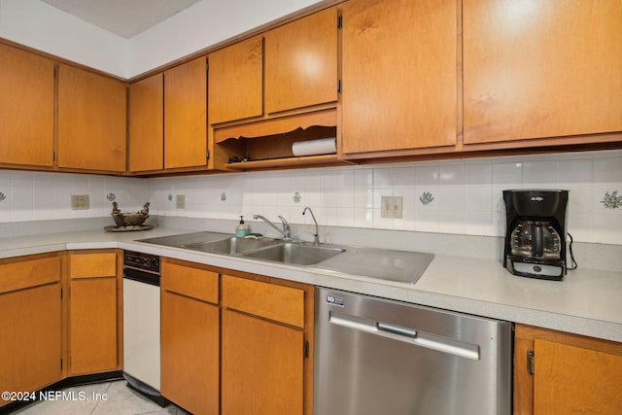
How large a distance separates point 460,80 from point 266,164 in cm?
104

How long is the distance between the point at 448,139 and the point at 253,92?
1.06 metres

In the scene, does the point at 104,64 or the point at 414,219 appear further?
the point at 104,64

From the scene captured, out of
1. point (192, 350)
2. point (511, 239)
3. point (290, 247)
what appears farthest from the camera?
point (290, 247)

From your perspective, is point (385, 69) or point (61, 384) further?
point (61, 384)

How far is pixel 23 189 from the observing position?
1.97 meters

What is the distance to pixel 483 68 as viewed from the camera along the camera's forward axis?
1.05 metres

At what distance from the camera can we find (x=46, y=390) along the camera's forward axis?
1667mm

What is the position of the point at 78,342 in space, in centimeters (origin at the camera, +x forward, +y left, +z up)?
(174, 142, -82)

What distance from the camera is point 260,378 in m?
1.23

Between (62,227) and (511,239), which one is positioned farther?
(62,227)

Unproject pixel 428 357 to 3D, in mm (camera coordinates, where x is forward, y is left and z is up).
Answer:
(875, -359, -458)

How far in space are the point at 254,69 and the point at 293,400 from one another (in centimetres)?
163

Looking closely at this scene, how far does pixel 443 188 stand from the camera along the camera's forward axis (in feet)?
4.65

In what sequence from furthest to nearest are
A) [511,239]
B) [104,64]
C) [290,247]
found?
[104,64], [290,247], [511,239]

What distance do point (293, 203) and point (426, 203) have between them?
81 cm

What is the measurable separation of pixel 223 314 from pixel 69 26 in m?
2.21

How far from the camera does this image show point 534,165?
4.03 ft

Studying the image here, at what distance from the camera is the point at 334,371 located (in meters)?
1.05

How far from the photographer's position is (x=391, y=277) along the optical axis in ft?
3.33

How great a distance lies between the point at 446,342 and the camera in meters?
0.86

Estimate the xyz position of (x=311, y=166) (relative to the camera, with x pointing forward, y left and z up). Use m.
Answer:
(1.75, 0.00, 0.25)

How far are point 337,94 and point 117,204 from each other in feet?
6.83
